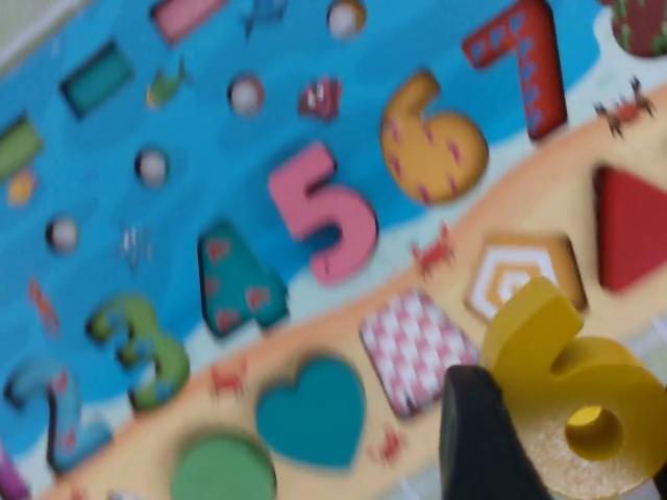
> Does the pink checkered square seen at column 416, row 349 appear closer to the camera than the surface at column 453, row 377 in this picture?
no
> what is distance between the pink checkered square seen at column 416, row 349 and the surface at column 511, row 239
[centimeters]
4.7 cm
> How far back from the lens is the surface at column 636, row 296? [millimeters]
199 mm
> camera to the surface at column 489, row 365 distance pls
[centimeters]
11.3 cm
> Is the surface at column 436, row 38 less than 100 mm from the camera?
no
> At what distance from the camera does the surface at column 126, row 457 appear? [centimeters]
22.3 cm
